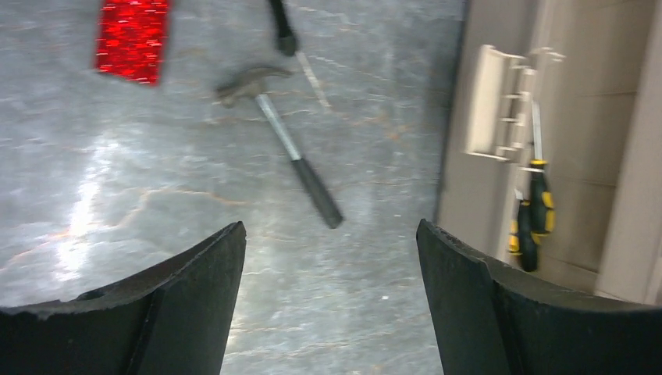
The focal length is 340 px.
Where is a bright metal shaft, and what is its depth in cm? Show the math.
Pixel: (263, 99)
Edge pixels: (260, 95), (298, 159)
Size in the image = √((298 - 260)² + (159 - 95)²) = 74 px
Physical size ≈ 6.5 cm
Distance = focal length · physical size / size in the image = 340 · 6.5 / 74 = 29.9 cm
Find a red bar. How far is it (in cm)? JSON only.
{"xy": [134, 19], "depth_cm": 22.5}
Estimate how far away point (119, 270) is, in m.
0.271
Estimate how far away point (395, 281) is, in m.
0.391
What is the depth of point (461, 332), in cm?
10.0
